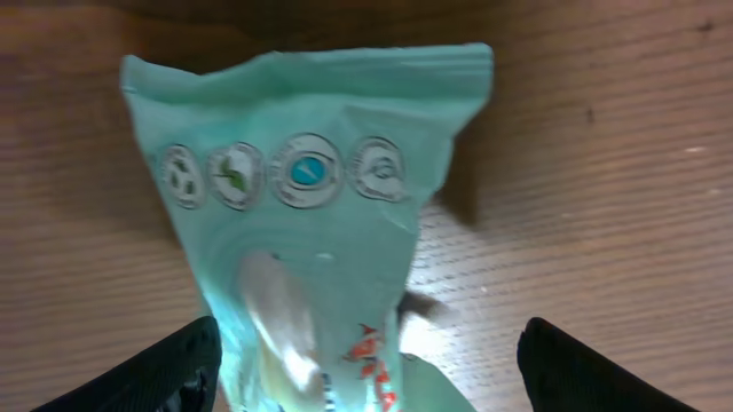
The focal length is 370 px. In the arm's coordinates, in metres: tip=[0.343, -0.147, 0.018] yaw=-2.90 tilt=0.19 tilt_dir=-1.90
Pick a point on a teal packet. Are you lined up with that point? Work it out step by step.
Teal packet: pixel (296, 142)
Where the gripper would land: (365, 338)
Gap right in the picture ≈ -0.014 m
Gap up in the picture ≈ 0.051 m
Picture right, in the arm's axes = (cos(yaw), sin(yaw)) = (cos(-2.90), sin(-2.90)) = (-0.971, -0.239)
Picture up, in the arm's axes = (-sin(yaw), cos(yaw)) = (0.239, -0.971)
Move = gap right × picture right + gap up × picture up = -0.014 × (-0.971, -0.239) + 0.051 × (0.239, -0.971) = (0.026, -0.046) m
Goal = tip + move = (0.343, -0.147) + (0.026, -0.046) = (0.369, -0.193) m
Length of the move = √(0.026² + (-0.046)²) = 0.053 m
Lined up (within 0.02 m)? 0.053 ≥ 0.02, so no
